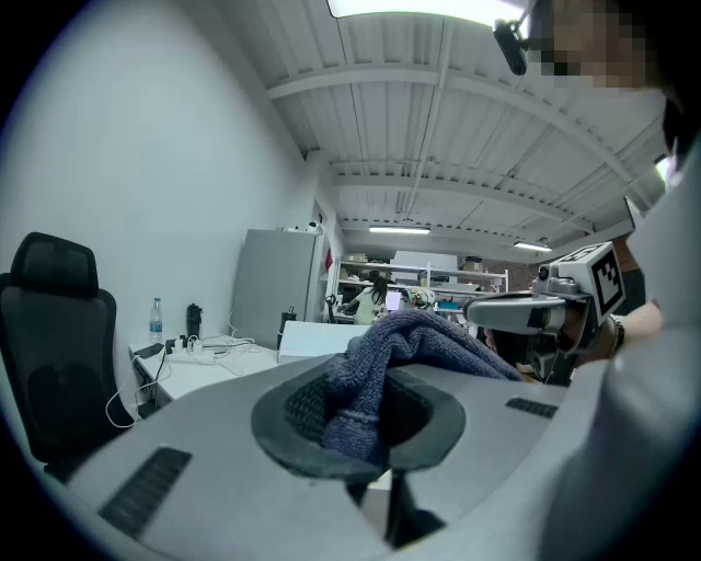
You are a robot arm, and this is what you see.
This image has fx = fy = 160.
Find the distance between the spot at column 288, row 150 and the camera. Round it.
About 5 ft

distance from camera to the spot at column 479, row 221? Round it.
About 10 ft

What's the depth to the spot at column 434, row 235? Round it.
About 12 ft

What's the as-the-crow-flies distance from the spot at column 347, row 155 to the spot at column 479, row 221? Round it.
About 10 ft

